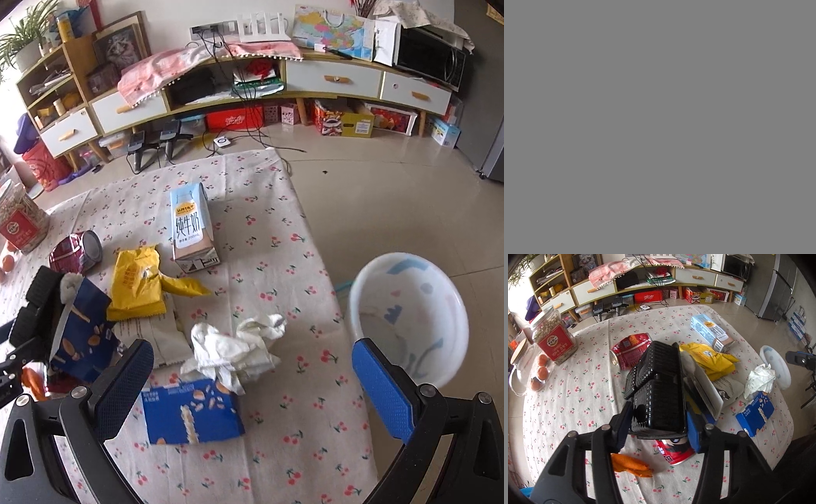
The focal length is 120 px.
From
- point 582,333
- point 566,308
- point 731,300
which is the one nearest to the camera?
point 582,333

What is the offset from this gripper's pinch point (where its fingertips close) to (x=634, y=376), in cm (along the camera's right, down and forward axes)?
(-2.9, -3.3, 2.5)

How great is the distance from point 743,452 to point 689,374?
4.51 inches

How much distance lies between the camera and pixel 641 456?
0.152 meters

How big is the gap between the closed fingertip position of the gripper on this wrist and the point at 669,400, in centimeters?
2.9

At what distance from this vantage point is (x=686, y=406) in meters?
0.104

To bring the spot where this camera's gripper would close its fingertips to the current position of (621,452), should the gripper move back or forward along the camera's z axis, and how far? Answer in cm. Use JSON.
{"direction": "forward", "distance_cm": 2.2}

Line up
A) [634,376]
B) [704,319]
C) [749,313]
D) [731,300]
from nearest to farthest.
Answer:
[634,376] < [704,319] < [749,313] < [731,300]

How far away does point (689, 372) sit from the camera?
14.8 centimetres

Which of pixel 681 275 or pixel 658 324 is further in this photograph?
pixel 681 275

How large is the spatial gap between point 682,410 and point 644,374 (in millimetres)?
54

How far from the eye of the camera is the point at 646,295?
3.153ft

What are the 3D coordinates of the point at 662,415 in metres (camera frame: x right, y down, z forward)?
(0.005, 0.035, 0.096)

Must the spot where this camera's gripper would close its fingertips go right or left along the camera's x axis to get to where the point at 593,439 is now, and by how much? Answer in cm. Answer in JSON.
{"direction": "left", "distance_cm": 4.1}

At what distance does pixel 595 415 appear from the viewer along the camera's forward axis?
18.5 cm

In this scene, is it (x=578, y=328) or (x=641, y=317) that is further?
(x=578, y=328)

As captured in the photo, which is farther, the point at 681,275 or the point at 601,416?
the point at 681,275

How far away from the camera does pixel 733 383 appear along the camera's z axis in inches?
7.37

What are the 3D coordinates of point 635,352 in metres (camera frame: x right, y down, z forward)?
(-0.042, -0.043, 0.225)

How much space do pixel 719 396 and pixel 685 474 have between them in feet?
0.446

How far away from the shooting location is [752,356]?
0.850 feet

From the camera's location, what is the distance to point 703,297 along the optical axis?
3.165 feet

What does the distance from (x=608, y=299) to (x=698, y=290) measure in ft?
3.002

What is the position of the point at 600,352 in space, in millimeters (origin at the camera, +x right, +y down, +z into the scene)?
(-137, -55, 260)

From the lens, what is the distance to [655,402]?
0.101m

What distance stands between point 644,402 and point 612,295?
1.144 metres

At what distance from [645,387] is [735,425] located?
18.4 cm
